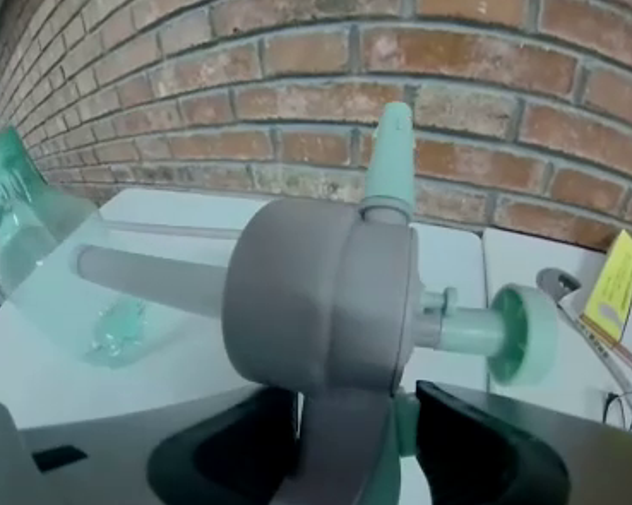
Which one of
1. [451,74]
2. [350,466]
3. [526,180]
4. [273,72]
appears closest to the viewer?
[350,466]

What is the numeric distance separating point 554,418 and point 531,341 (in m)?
0.03

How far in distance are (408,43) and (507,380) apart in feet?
0.99

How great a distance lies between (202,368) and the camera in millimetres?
237

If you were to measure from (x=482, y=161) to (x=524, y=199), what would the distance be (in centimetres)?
7.8

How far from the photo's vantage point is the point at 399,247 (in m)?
0.07

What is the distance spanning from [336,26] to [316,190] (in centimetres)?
22.2

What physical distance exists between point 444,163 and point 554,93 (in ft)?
0.49

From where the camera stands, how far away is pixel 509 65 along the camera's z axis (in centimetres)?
18.3

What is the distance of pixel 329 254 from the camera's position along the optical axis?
0.07 m

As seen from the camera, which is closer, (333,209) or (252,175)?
(333,209)

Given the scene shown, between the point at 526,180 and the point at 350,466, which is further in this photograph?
the point at 526,180

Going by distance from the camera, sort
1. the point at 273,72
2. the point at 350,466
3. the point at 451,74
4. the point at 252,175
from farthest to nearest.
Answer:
the point at 252,175 > the point at 273,72 > the point at 451,74 > the point at 350,466

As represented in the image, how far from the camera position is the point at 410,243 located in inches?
2.86

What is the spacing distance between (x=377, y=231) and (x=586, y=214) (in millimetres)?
365

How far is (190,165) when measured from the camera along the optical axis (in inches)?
18.38

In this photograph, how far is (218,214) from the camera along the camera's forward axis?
0.44 metres

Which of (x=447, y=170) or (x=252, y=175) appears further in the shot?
(x=252, y=175)

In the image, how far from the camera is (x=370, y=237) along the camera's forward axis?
0.07 meters

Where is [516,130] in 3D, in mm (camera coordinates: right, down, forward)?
(216, -139, 220)

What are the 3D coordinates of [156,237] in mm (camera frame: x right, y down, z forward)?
(-276, -27, 424)

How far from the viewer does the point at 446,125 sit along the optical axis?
254 mm

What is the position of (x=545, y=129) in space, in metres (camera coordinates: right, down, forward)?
(0.244, -0.140, 0.201)
